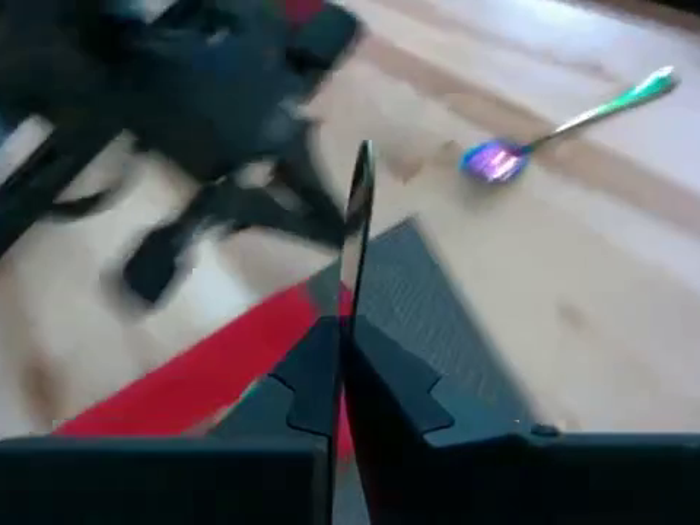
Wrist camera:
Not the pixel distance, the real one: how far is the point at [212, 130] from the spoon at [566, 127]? 23.4 cm.
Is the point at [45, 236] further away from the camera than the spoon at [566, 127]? Yes.
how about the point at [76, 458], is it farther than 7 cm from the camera No.
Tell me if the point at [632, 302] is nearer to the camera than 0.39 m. Yes.
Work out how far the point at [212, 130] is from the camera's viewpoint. 21.7 cm.
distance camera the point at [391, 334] 31.3 cm.
